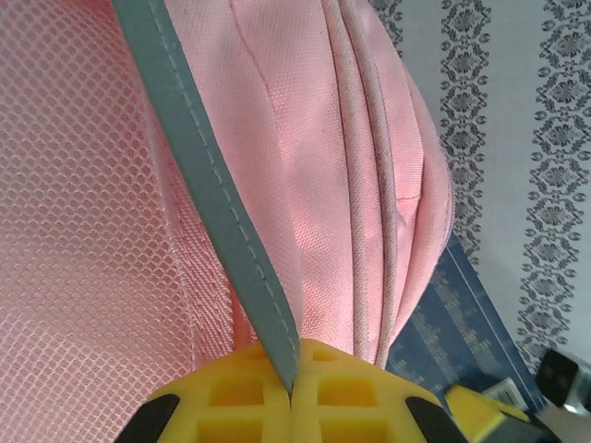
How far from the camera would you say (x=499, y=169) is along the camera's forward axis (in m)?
0.574

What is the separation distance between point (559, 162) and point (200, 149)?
0.622m

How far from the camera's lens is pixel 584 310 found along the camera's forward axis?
1.819 feet

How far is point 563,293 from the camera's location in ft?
1.854

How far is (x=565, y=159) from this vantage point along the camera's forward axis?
520 mm

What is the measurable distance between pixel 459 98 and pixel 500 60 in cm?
7.4

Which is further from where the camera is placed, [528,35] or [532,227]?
[532,227]

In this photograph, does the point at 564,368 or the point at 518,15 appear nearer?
the point at 564,368

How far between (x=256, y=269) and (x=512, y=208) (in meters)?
0.627

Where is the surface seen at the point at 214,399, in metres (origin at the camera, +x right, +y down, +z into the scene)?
(-0.014, 0.032, 0.067)

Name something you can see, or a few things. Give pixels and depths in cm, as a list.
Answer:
- flat grey webbing strap (189,148): 6.5 cm

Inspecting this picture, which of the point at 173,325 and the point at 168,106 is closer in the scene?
the point at 168,106

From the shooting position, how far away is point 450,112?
59.6 cm

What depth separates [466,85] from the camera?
0.571 meters

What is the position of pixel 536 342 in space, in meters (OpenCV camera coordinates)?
(0.419, 0.200, 0.608)

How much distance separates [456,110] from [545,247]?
0.259m

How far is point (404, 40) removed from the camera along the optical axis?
60.9 centimetres

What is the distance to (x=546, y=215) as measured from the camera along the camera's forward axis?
21.75 inches
